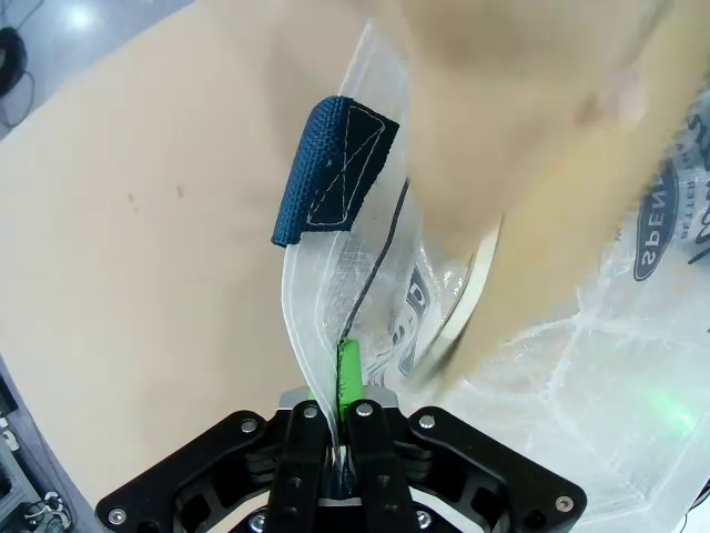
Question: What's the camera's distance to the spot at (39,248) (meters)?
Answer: 0.374

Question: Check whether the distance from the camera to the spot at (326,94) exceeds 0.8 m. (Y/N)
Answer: N

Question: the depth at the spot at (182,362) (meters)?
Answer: 0.397

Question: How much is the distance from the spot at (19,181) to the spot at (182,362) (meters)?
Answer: 0.308

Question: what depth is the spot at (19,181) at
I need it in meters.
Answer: 0.360

